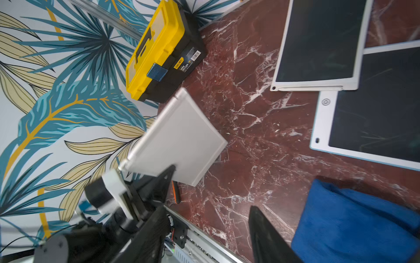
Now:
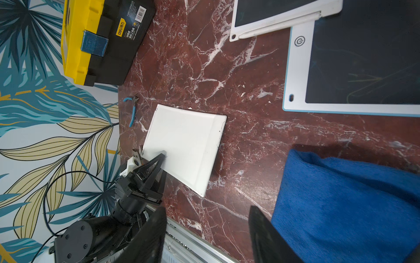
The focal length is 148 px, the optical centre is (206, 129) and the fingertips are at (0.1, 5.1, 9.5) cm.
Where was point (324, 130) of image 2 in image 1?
[342, 168]
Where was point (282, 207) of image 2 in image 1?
[305, 224]
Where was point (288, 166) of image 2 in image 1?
[312, 191]
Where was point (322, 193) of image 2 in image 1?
[339, 214]
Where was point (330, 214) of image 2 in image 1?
[345, 231]
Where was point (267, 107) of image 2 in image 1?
[297, 144]
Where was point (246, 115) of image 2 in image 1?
[278, 147]
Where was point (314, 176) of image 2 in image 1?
[333, 201]
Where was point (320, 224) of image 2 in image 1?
[336, 239]
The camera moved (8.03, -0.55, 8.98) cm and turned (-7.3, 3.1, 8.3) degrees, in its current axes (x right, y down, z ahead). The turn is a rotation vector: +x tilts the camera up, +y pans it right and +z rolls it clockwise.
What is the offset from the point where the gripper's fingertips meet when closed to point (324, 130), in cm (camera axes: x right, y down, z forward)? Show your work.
In image 1: (342, 168)
Lens distortion: small
With the camera's turn undone = (342, 168) rotated by (7.3, -3.1, -8.3) degrees = (328, 129)
Disparity in x = 328 - 324 = 4 px, too small to triangulate
Estimated depth ≈ 20.2 cm
Right of the camera = (x - centre x) * depth / focal length = (324 - 206) * 20.2 / 148 = 16.1 cm
Down from the camera = (y - centre y) * depth / focal length = (130 - 129) * 20.2 / 148 = 0.1 cm
Offset = (right, down, depth) - fingertips = (16.1, 0.1, 20.2) - (0.1, 5.1, 9.5) = (16.0, -5.0, 10.7) cm
Between the fingers? no
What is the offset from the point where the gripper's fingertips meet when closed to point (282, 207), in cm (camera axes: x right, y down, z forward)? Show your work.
In image 1: (305, 224)
Lens distortion: small, but non-square pixels can throw off triangulation
Estimated depth ≈ 22.6 cm
Right of the camera ≈ 11.6 cm
Down from the camera ≈ 11.1 cm
Offset = (right, down, depth) - fingertips = (11.6, 11.1, 22.6) - (0.1, 5.1, 9.5) = (11.5, 6.0, 13.1) cm
Between the fingers? no
